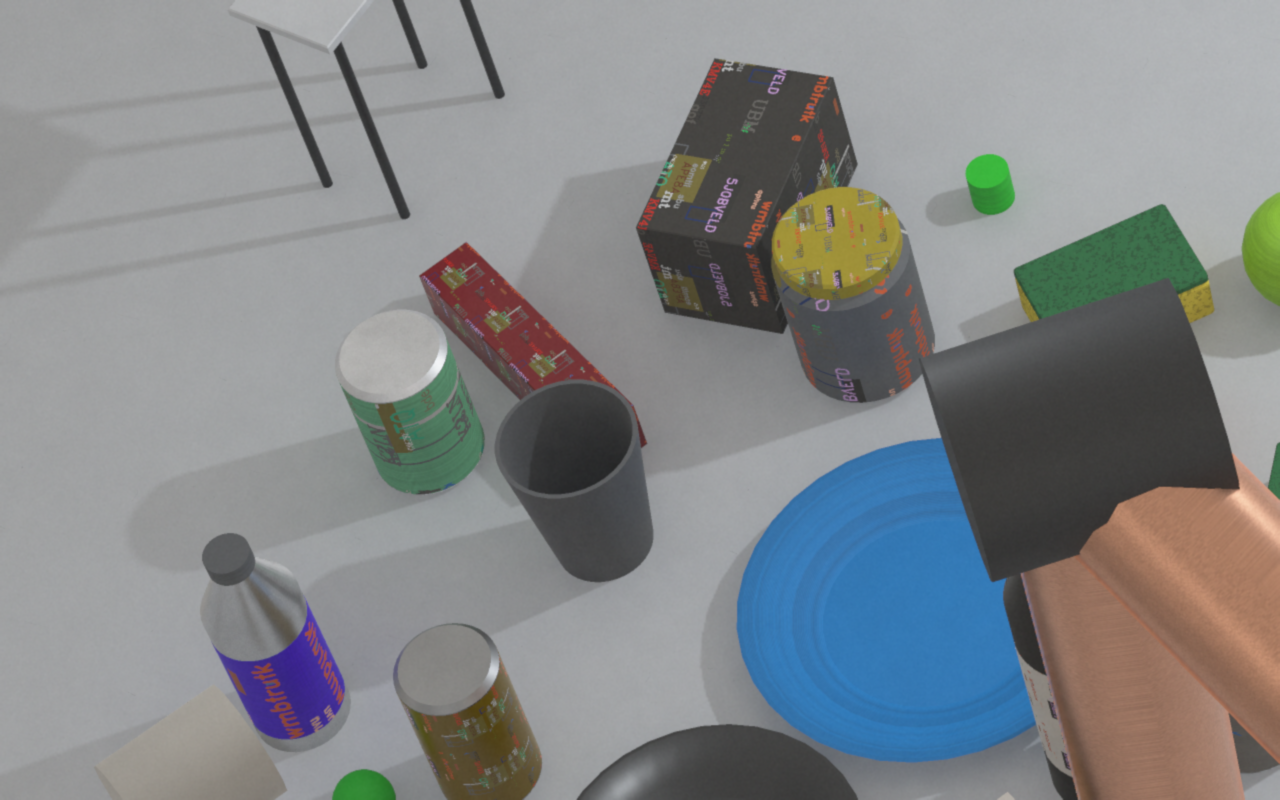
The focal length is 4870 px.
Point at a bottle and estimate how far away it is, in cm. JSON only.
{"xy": [271, 647], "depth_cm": 297.7}
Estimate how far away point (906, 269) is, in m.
3.06
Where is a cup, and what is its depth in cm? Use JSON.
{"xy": [580, 476], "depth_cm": 311.0}
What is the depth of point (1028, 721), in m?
2.94
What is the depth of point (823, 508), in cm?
307.1
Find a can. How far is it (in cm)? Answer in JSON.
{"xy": [467, 714], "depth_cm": 291.7}
